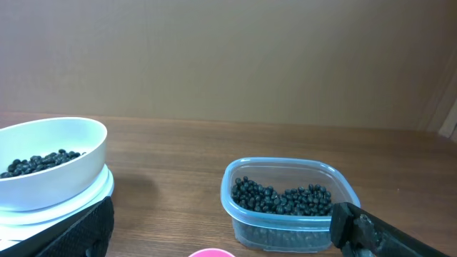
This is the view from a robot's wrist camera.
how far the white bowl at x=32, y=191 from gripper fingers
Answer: 26.9 cm
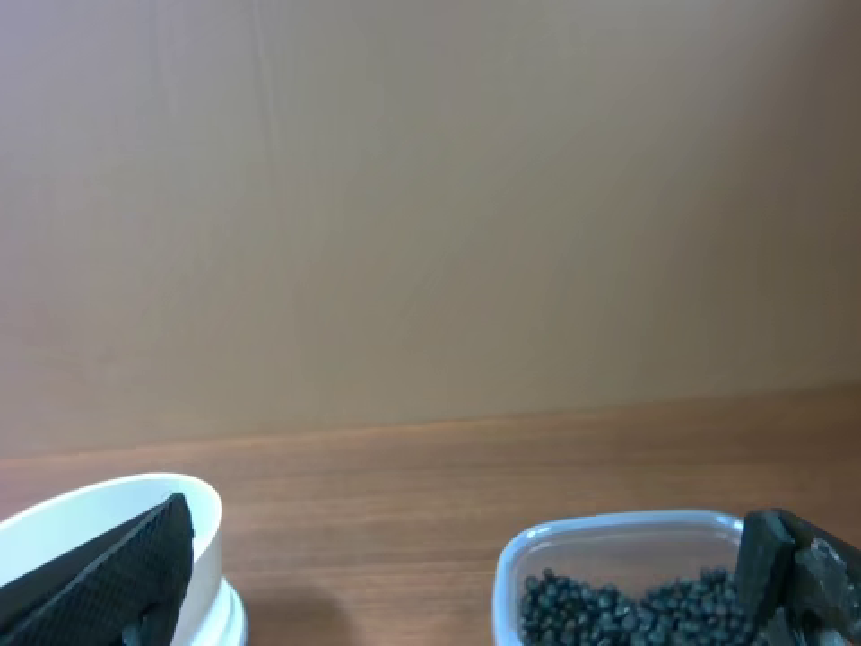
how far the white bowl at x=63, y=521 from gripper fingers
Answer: 43.3 cm
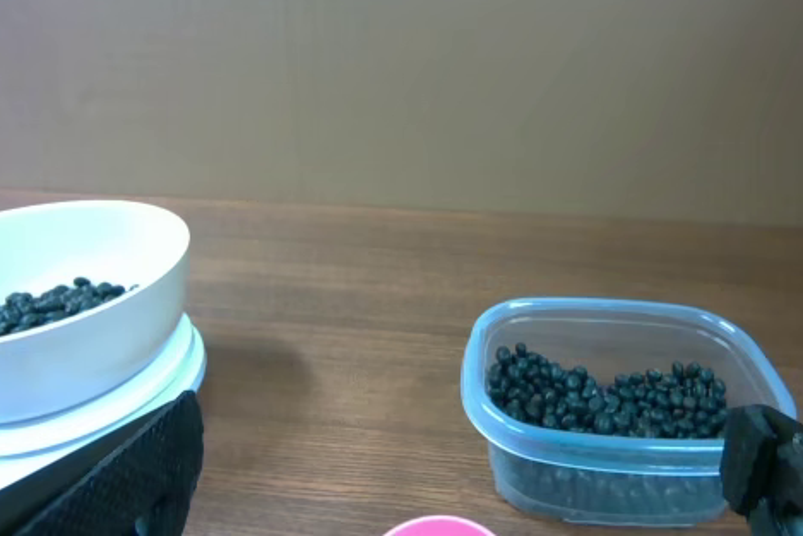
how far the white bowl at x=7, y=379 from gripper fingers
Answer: 26.9 cm
